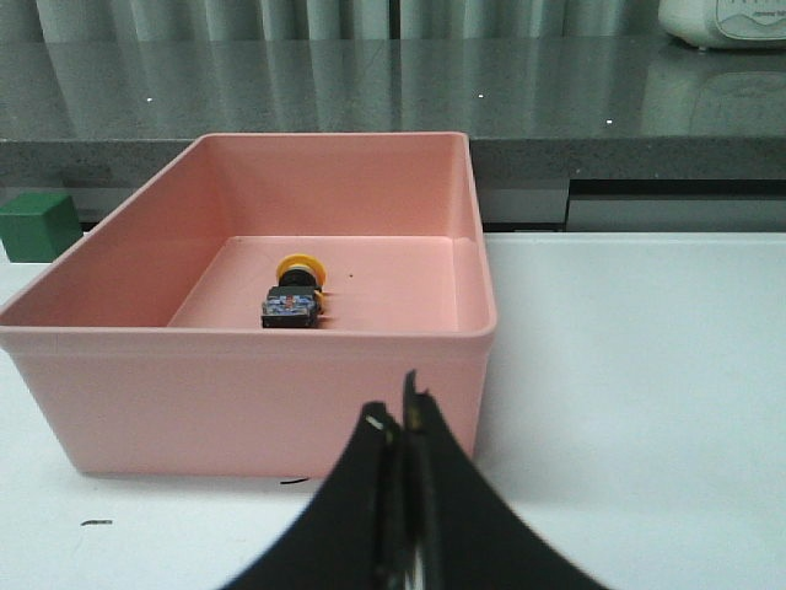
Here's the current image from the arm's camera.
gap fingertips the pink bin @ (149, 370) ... 20.7 cm
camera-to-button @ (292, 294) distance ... 43.3 cm
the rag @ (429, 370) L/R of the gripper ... not found
